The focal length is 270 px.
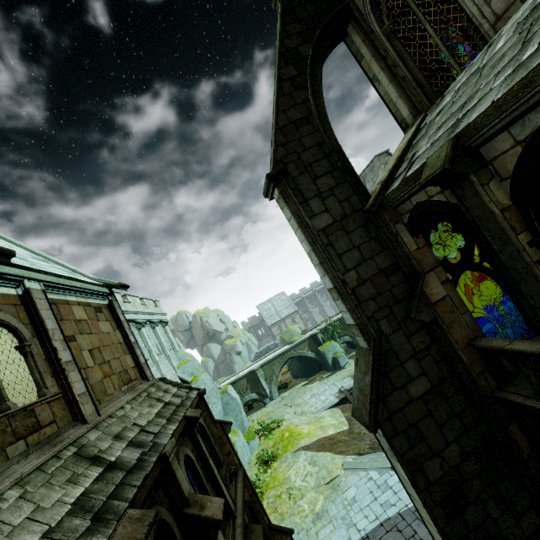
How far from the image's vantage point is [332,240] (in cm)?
695

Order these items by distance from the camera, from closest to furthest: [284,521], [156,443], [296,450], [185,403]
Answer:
[156,443]
[185,403]
[284,521]
[296,450]

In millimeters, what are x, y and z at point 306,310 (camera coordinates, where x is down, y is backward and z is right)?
(11021, -74250, 10093)

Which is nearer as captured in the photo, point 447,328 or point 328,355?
point 447,328

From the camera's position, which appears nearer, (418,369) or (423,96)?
(418,369)

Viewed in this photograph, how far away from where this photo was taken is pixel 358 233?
7055 millimetres

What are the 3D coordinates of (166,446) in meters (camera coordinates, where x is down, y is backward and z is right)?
(4.24, -6.48, -2.48)

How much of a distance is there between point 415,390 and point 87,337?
932cm

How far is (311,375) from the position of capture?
36.2 meters

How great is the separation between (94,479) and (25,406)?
1.92m

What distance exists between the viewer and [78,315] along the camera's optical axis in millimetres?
8438

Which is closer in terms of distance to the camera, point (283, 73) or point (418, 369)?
point (418, 369)

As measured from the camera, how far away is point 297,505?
16.0 metres

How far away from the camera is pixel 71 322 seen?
7.91 m

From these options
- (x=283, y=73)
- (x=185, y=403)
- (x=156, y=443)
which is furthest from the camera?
(x=185, y=403)

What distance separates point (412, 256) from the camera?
22.4 ft

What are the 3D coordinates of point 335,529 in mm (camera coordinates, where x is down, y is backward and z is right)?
(12747, -13266, 3213)

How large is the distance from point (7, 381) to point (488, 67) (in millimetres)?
16807

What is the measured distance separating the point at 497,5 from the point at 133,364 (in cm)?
1426

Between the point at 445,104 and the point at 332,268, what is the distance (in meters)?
4.74

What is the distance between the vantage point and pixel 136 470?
5395mm

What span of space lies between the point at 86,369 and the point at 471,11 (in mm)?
12969

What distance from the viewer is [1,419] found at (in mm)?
4656
